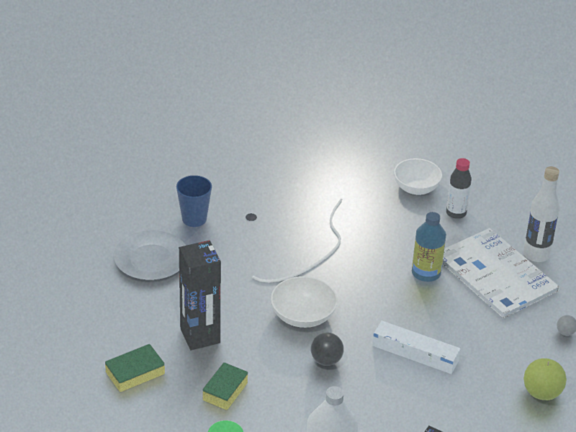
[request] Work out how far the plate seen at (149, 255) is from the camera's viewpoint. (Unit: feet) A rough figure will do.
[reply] 11 feet
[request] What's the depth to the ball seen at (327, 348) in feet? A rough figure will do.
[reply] 10 feet
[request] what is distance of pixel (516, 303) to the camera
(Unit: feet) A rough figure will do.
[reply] 10 feet
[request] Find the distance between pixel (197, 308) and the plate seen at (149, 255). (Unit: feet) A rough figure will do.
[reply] 1 foot
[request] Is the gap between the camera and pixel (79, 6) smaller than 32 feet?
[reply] yes
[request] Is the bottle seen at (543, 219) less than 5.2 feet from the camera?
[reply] no
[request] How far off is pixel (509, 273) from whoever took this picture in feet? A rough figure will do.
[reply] 11 feet
